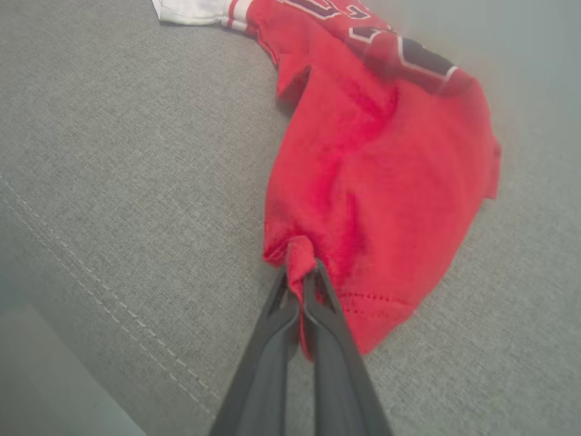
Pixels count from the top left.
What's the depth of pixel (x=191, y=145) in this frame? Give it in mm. 169 mm.
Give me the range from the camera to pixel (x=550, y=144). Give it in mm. 219 mm.
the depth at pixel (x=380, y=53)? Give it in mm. 182 mm.
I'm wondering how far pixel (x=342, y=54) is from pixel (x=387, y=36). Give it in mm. 28 mm.
